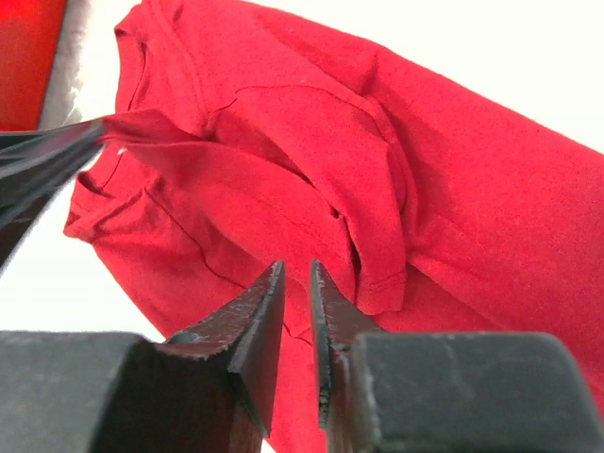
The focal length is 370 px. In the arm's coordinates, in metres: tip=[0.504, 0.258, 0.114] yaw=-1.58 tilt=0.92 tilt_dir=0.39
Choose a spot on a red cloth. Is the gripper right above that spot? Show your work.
Red cloth: pixel (300, 143)
Going straight down, the gripper lands at: (342, 256)
Error right in the image ~ -0.022 m
Error up in the image ~ 0.058 m
Image right, in the arm's axes = (cos(yaw), sin(yaw)) = (cos(-1.58), sin(-1.58)) = (-0.009, -1.000)
Image up, in the arm's axes = (-sin(yaw), cos(yaw)) = (1.000, -0.009)
Move = error right * image right + error up * image up = -0.022 * (-0.009, -1.000) + 0.058 * (1.000, -0.009) = (0.058, 0.021) m
Target = tip + move = (0.504, 0.258) + (0.058, 0.021) = (0.562, 0.279) m
Distance to move = sqrt(0.058**2 + 0.021**2) = 0.062 m
Lined up (within 0.02 m)? 0.062 >= 0.02, so no
